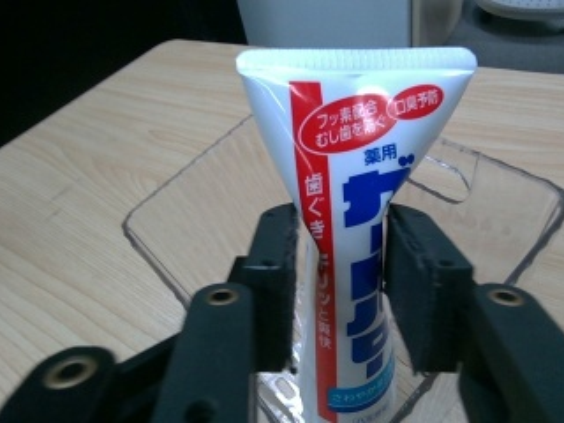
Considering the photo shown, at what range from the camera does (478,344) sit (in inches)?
2.54

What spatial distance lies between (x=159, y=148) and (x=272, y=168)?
123 mm

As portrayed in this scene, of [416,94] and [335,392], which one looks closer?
[416,94]

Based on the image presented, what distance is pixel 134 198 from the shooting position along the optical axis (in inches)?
12.67

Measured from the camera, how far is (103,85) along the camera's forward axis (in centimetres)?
49.6

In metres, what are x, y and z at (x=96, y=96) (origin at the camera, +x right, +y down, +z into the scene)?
(-0.224, -0.140, 0.479)

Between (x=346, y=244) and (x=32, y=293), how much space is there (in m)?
0.267

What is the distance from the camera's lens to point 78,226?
314 millimetres

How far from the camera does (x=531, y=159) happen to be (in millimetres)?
252

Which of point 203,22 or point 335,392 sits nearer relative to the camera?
point 335,392

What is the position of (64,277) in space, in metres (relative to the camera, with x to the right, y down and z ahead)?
(-0.151, 0.046, 0.278)

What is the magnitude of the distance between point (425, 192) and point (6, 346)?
0.285m

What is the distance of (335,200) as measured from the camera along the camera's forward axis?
0.087m

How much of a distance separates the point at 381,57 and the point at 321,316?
6.3cm

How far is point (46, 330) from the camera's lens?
9.85 inches

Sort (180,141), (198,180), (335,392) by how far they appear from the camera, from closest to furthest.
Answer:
1. (335,392)
2. (198,180)
3. (180,141)

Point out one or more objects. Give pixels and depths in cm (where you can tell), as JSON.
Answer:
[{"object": "clear plastic container", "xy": [508, 196]}, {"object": "toothpaste tube", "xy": [360, 185], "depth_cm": 8.6}]

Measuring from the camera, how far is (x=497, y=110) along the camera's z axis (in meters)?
0.295
